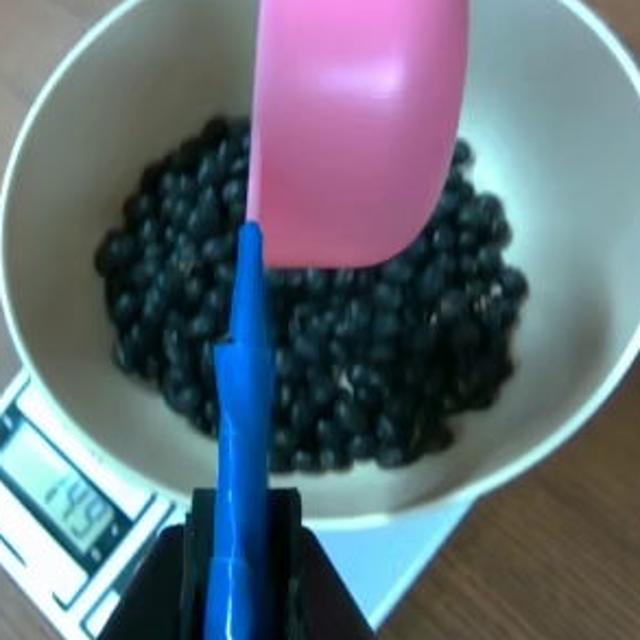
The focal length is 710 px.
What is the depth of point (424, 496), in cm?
15.8
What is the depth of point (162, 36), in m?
0.218
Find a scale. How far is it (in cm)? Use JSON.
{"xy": [62, 520], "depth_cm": 24.7}
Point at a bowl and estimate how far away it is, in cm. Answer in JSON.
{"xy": [562, 127], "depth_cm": 19.4}
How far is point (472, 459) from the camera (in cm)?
17.5
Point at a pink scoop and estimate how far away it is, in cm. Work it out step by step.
Pixel: (363, 9)
Endpoints: (257, 83), (462, 93)
Span in pixels = √((462 − 257)² + (93 − 83)²) = 205 px
Actual span ≈ 3.3 cm
Distance = focal length × actual span ÷ span in pixels = 710 × 3.3 ÷ 205 = 11.4 cm
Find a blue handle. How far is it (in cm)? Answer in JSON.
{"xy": [236, 597], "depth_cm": 7.0}
